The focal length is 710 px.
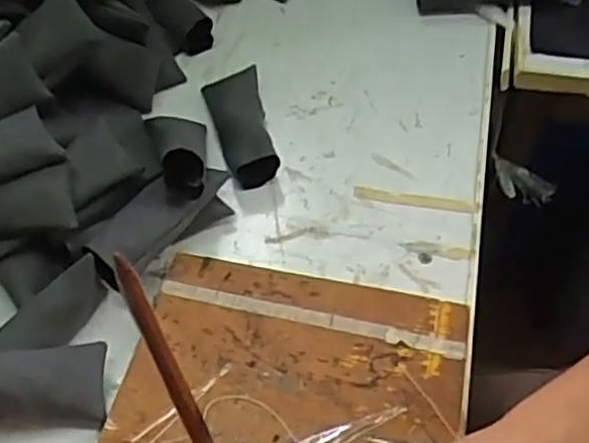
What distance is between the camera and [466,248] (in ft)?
1.468

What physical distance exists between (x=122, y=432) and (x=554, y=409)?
212mm

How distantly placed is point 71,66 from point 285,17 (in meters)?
0.192

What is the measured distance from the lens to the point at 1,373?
1.176 feet

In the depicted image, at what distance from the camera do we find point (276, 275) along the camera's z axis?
42.4cm

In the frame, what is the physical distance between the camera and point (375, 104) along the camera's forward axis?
0.524 m

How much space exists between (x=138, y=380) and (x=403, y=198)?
0.678 ft

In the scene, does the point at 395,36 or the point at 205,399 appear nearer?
the point at 205,399

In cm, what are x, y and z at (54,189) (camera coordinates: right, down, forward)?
(-14.3, -1.9, 41.7)

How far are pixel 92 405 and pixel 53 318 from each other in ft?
0.184

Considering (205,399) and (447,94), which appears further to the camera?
(447,94)

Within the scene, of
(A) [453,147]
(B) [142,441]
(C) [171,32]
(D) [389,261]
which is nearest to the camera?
(B) [142,441]

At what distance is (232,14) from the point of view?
23.21 inches

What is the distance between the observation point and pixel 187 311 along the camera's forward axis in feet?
1.348

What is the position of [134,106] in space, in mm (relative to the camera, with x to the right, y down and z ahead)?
(-118, -85, 521)

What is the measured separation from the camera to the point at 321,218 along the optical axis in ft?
1.533

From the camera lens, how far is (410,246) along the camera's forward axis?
450mm

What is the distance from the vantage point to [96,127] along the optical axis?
17.60 inches

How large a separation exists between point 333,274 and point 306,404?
0.091m

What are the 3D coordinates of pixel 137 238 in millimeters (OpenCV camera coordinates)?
(-92, 10, 415)

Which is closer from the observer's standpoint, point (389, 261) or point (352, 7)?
point (389, 261)

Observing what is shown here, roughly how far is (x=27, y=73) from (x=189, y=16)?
177 mm

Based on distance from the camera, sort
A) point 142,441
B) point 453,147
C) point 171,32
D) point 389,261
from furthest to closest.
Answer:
1. point 171,32
2. point 453,147
3. point 389,261
4. point 142,441
